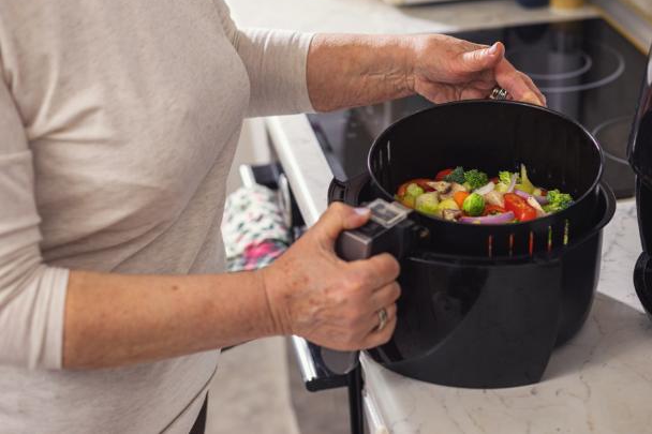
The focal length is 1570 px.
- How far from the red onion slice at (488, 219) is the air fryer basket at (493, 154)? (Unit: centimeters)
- About 12.7 centimeters.
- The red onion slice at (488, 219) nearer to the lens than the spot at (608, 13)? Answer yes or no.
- yes
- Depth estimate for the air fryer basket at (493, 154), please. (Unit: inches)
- It's roughly 57.0 inches from the lens.
